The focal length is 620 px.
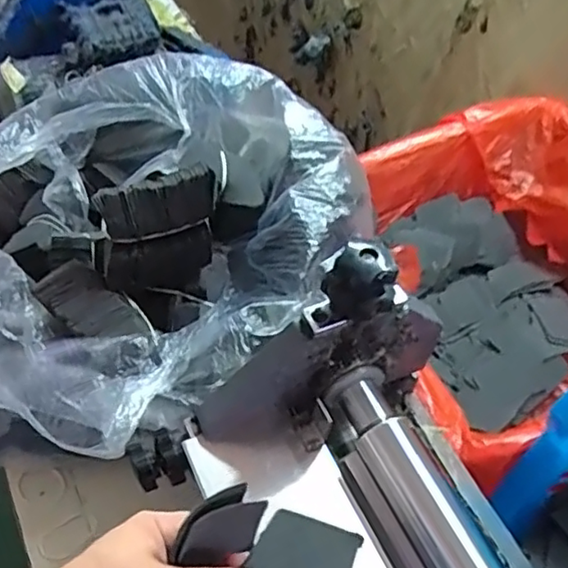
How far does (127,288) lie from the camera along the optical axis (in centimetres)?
54.1

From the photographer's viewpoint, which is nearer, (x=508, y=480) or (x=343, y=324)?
(x=343, y=324)

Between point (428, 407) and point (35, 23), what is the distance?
24.37 inches

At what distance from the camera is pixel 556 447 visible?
0.52 metres

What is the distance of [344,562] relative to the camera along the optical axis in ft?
1.13

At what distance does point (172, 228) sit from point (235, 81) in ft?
0.54

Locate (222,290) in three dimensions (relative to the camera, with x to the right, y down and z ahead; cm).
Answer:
(-6.0, 0.8, 58.7)

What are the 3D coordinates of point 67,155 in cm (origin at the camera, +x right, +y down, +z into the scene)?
(-22.2, -12.9, 62.9)

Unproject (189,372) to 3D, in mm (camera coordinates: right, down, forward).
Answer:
(-78, 73, 496)

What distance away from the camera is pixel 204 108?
2.000 feet

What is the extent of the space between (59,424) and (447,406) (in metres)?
0.35

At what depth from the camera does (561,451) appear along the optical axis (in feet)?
1.70

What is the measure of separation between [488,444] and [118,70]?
0.49m

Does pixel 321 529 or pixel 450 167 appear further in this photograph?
pixel 450 167

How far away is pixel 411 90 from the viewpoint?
993 millimetres

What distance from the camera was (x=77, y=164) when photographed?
2.029 ft

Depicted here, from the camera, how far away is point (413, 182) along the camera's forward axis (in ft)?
2.57

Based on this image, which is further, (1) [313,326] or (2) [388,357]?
(2) [388,357]

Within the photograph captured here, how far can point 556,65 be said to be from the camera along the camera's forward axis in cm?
77.0

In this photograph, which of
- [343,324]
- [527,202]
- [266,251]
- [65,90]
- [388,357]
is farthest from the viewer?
[527,202]

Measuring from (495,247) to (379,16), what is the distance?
1.355ft

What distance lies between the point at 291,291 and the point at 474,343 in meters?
0.28

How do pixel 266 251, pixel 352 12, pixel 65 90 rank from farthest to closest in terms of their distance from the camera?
pixel 352 12, pixel 65 90, pixel 266 251
